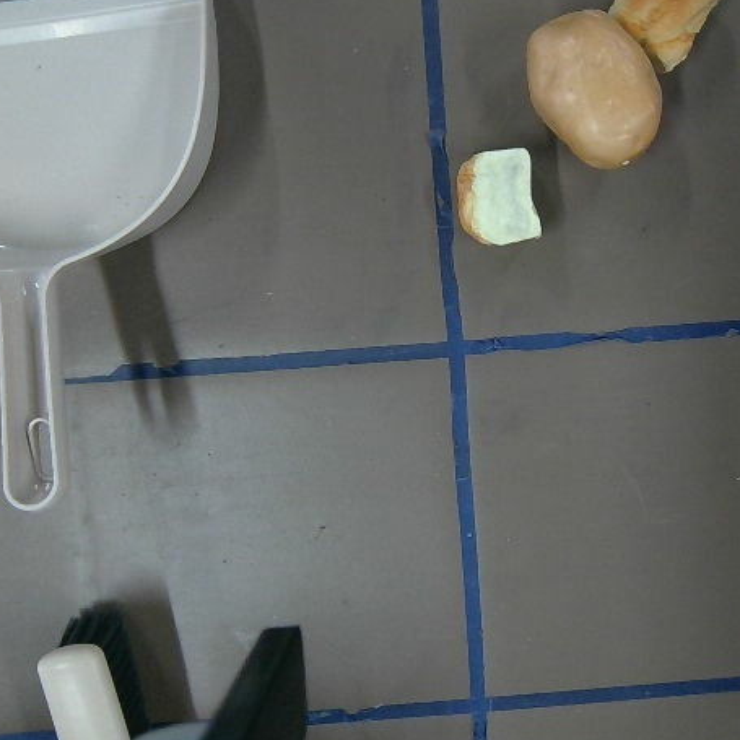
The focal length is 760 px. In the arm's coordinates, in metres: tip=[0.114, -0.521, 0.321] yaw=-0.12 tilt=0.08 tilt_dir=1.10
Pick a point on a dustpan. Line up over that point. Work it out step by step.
Dustpan: at (83, 91)
Going straight down, the gripper lands at: (479, 439)
Error right in the image ≈ -0.234 m
Error up in the image ≈ 0.219 m
Image right, in the arm's axes = (cos(yaw), sin(yaw)) = (cos(-0.12), sin(-0.12)) = (0.993, -0.120)
Image up, in the arm's axes = (-sin(yaw), cos(yaw)) = (0.120, 0.993)
Move = error right * image right + error up * image up = -0.234 * (0.993, -0.120) + 0.219 * (0.120, 0.993) = (-0.206, 0.246) m
New position = tip + move = (0.114, -0.521) + (-0.206, 0.246) = (-0.092, -0.275) m
Length of the move = sqrt((-0.206)^2 + 0.246^2) = 0.321 m
Lined up before the move (within 0.02 m)? 0.321 >= 0.02, so no
